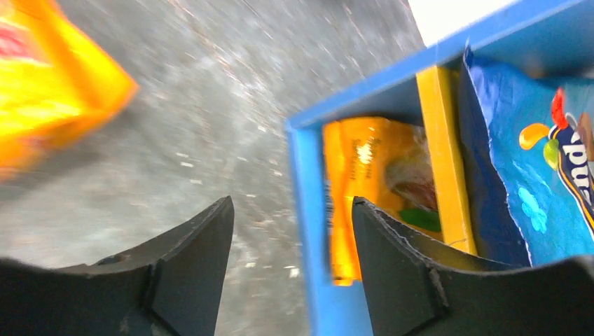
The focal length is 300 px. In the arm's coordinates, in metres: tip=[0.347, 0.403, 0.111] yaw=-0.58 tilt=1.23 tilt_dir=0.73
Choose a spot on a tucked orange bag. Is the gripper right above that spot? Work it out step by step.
Tucked orange bag: at (364, 182)
Spot straight below the gripper: (216, 217)
Error right in the image: about 0.090 m
Error up in the image: about 0.028 m
Image right, in the arm's axes = (cos(yaw), sin(yaw)) = (cos(-0.58), sin(-0.58)) = (0.836, -0.548)
Image up, in the arm's axes = (-sin(yaw), cos(yaw)) = (0.548, 0.836)
Move = error right * image right + error up * image up = 0.090 * (0.836, -0.548) + 0.028 * (0.548, 0.836) = (0.091, -0.026) m
Target = tip + move = (0.347, 0.403) + (0.091, -0.026) = (0.438, 0.377) m
Length of the move = sqrt(0.091^2 + (-0.026)^2) = 0.095 m
Lined up (within 0.02 m)? 0.095 >= 0.02, so no
